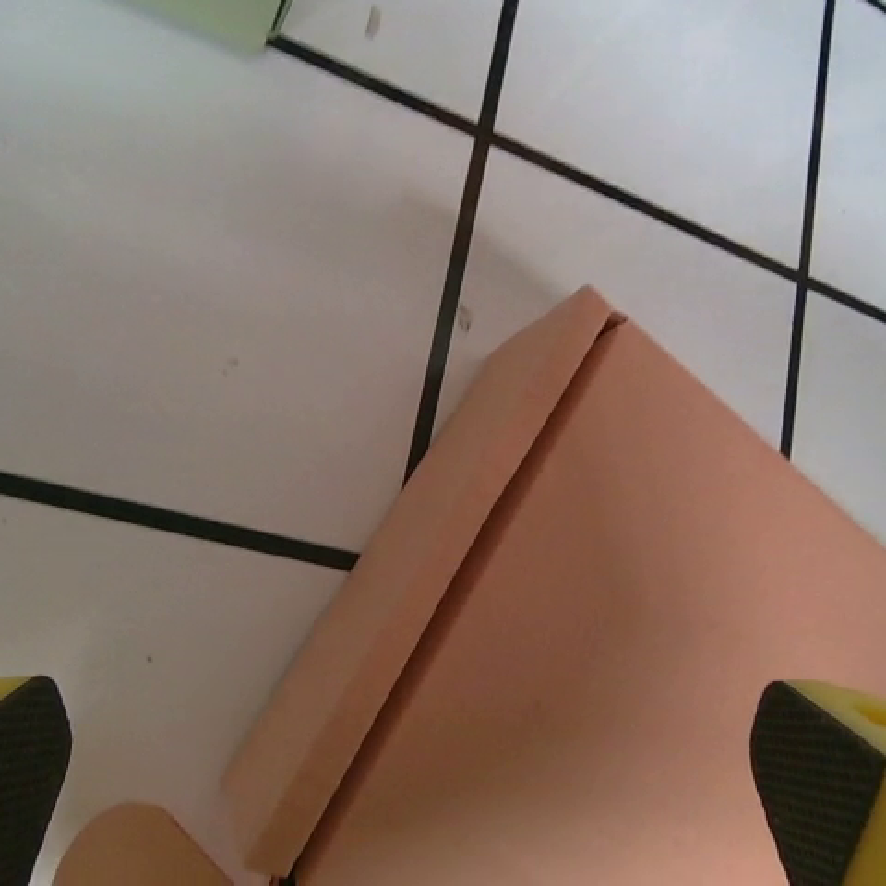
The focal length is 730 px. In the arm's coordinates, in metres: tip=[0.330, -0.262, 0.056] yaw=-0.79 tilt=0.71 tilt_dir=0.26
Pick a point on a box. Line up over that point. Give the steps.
Box: at (519, 700)
Going straight down, the gripper lands at: (381, 698)
Gap right in the image ≈ 0.022 m
Gap up in the image ≈ -0.002 m
Image right, in the arm's axes = (cos(yaw), sin(yaw)) = (cos(-0.79), sin(-0.79)) = (0.704, -0.710)
Image up, in the arm's axes = (-sin(yaw), cos(yaw)) = (0.710, 0.704)
Move = gap right × image right + gap up × image up = 0.022 × (0.704, -0.710) + (-0.002) × (0.710, 0.704) = (0.014, -0.017) m
Goal = tip + move = (0.330, -0.262) + (0.014, -0.017) = (0.344, -0.279) m
Length of the move = √(0.014² + (-0.017)²) = 0.022 m
Already lined up (within 0.02 m)? 0.022 ≥ 0.02, so no
